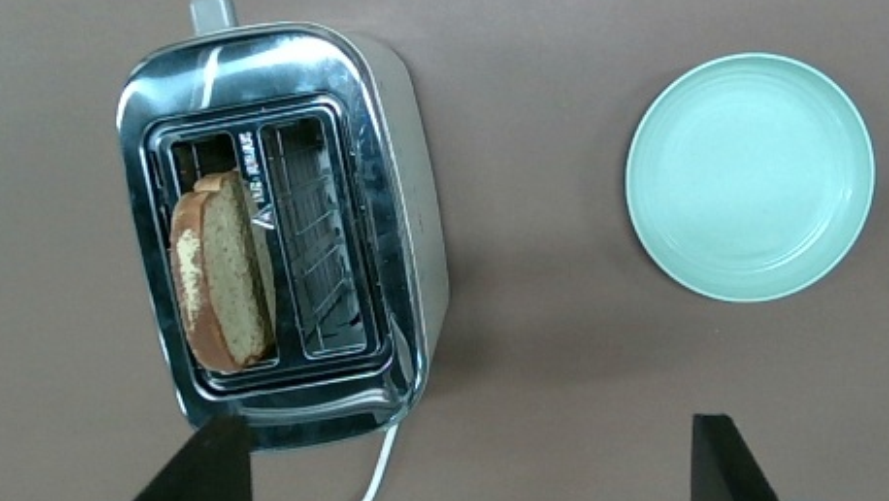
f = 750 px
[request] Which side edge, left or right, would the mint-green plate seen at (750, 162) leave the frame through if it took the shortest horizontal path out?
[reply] right
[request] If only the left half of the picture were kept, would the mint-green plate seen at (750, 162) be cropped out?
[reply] yes
